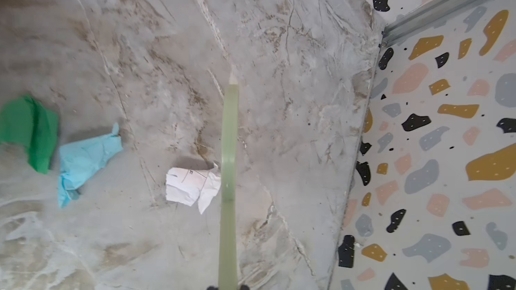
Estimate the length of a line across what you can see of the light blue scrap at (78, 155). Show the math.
Physical size ≈ 3.7 cm
Edge pixels: (66, 144), (96, 172)
Size in pixels = sqrt((96 - 66)^2 + (172 - 144)^2) = 41 px
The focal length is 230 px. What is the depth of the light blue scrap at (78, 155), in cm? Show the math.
Depth = focal length * physical size / size in pixels = 230 * 3.7 / 41 = 20.8 cm
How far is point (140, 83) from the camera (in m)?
0.268
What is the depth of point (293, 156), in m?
0.360
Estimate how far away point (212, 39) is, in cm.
30.7
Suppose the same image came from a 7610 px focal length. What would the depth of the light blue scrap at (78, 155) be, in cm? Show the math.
Depth = focal length * physical size / size in pixels = 7610 * 3.7 / 41 = 686.8 cm
